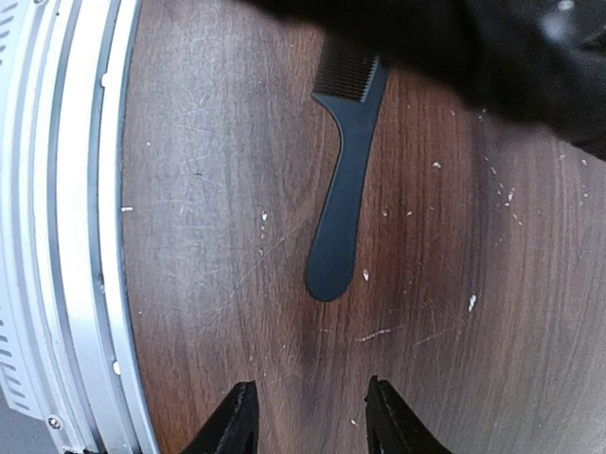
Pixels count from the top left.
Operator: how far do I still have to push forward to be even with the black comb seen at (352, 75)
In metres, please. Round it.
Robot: 0.10 metres
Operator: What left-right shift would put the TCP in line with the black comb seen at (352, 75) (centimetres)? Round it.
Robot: right 2 centimetres
